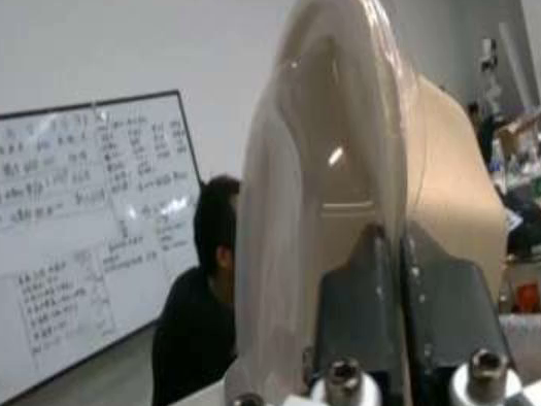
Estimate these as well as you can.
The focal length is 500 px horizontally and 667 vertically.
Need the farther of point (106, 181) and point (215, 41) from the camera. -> point (215, 41)
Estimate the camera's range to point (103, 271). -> 252 centimeters
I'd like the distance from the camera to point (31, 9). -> 253 centimeters
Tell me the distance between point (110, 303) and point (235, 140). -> 112 centimeters
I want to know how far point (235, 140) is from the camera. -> 326 centimeters
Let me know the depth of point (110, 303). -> 253 centimeters
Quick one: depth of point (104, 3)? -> 280 centimeters
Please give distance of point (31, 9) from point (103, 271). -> 97 centimeters
